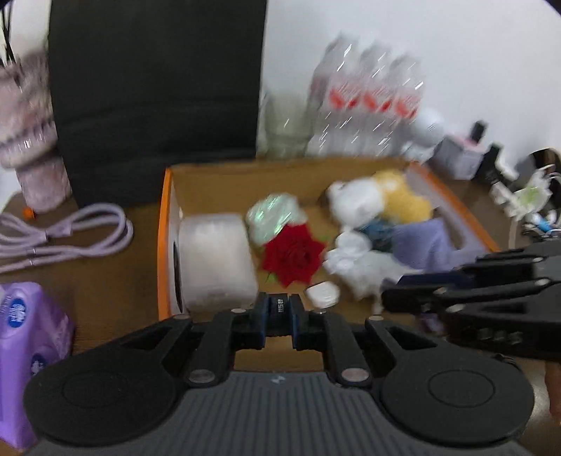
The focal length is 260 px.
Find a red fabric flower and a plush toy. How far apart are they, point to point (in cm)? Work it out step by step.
Red fabric flower: at (293, 254), depth: about 23.4 cm
Plush toy: at (357, 200), depth: about 28.7 cm
Difference in the image plane: about 9.5 cm
Depth difference = 28.7 - 23.4 = 5.3 cm
Distance = sqrt(difference in the image plane^2 + depth difference^2) = sqrt(9.5^2 + 5.3^2) = 10.9 cm
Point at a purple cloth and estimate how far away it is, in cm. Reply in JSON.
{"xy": [423, 246], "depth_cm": 26.8}
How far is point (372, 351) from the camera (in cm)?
7.8
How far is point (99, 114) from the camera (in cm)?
21.7
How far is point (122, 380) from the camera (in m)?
0.05
